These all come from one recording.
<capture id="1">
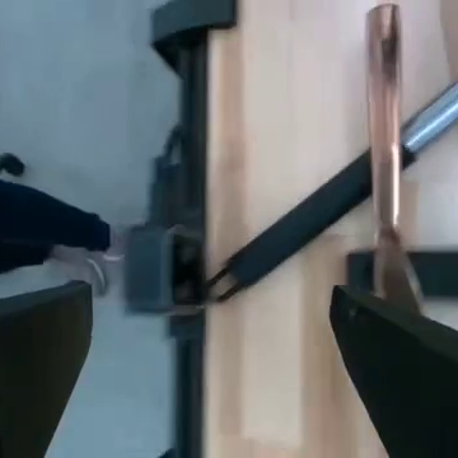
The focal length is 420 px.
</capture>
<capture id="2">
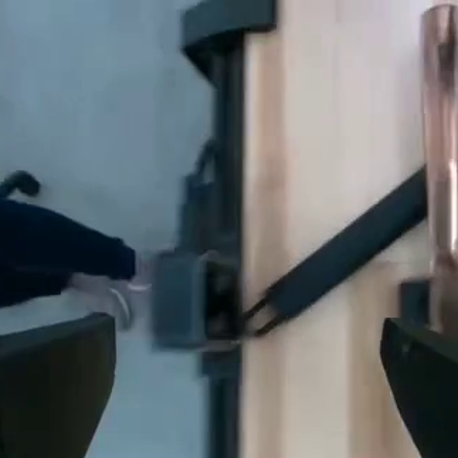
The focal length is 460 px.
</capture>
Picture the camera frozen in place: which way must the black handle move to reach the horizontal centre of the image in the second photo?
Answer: left
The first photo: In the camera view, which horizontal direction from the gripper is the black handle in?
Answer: right
